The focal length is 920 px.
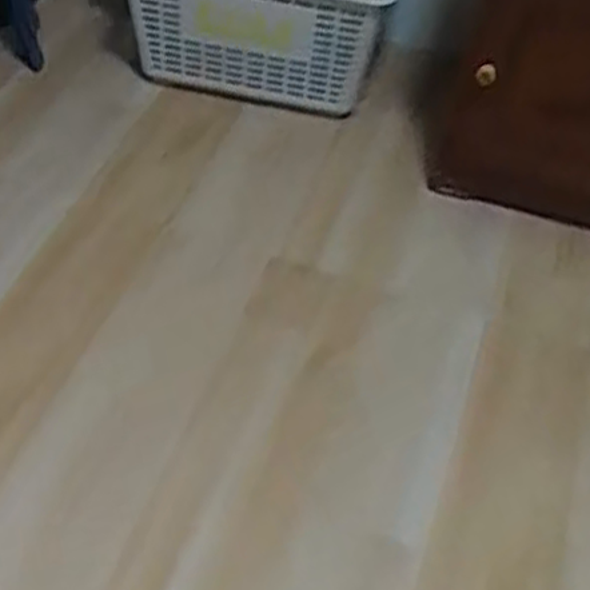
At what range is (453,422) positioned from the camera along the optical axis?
103.0cm

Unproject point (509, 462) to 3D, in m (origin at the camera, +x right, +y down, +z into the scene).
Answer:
(0.235, 0.184, 1.015)

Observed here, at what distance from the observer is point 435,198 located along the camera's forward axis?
1.268 meters

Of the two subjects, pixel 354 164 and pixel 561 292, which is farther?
pixel 354 164

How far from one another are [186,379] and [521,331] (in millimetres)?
426

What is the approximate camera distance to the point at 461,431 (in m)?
1.025

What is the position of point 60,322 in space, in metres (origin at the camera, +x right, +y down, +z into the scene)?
(-0.262, 0.031, 1.014)

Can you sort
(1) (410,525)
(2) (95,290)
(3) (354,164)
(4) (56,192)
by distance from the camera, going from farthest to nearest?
(3) (354,164), (4) (56,192), (2) (95,290), (1) (410,525)

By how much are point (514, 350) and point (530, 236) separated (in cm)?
19.8

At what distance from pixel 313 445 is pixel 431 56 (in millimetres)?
655

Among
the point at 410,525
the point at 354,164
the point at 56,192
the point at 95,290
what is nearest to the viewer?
the point at 410,525

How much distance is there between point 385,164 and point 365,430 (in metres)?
0.469

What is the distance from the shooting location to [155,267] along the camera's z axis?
1142mm

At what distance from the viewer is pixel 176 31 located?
49.73 inches

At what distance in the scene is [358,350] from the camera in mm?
1110

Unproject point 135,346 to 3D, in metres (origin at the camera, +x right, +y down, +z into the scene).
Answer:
(-0.179, 0.058, 1.020)

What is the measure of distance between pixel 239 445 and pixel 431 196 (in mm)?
475

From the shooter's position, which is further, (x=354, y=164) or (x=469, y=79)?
(x=354, y=164)

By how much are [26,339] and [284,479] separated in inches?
12.71

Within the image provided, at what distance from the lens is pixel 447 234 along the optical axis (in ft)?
4.087

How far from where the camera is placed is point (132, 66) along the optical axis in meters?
1.420

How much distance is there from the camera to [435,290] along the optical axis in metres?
1.186
